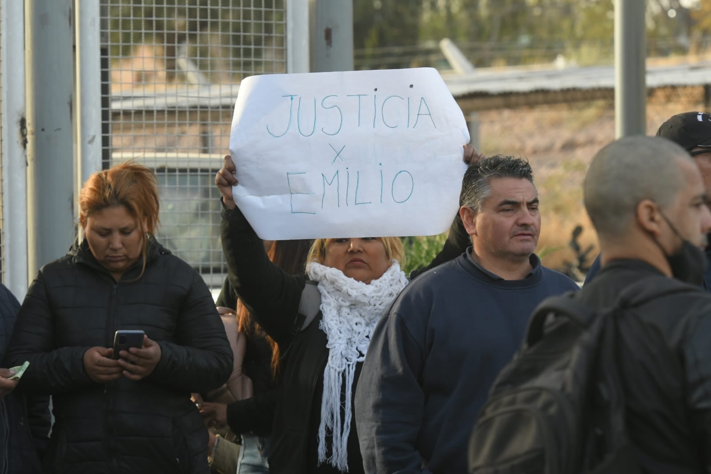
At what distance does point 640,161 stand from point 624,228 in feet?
0.48

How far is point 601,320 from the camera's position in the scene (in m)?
3.88

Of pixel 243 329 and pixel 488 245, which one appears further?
pixel 243 329

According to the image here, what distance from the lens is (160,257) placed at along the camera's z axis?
7.54m

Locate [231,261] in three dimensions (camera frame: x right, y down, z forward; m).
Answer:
(-0.46, 0.09, 7.36)

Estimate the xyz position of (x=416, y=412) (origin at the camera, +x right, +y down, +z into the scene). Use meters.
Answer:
(0.19, 0.55, 6.17)

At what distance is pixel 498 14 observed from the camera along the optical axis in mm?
66312

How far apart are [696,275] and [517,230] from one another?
7.80ft

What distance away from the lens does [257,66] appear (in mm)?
10742

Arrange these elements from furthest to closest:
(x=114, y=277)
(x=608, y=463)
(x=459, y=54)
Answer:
1. (x=459, y=54)
2. (x=114, y=277)
3. (x=608, y=463)

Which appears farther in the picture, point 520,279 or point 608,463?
point 520,279

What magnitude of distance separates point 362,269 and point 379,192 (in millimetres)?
578

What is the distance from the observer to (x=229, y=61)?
1062cm

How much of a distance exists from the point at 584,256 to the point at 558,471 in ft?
45.7

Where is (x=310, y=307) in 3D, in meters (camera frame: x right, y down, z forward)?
(-0.18, 0.28, 7.70)

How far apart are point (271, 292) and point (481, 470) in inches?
135

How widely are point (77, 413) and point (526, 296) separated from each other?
1.75 m

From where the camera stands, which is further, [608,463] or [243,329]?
[243,329]

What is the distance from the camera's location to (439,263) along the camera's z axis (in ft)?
25.6

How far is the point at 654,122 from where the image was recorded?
43.7m

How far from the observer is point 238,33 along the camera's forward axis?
1050cm

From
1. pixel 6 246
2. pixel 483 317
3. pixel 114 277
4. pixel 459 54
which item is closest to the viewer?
pixel 483 317

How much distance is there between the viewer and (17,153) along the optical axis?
939 centimetres
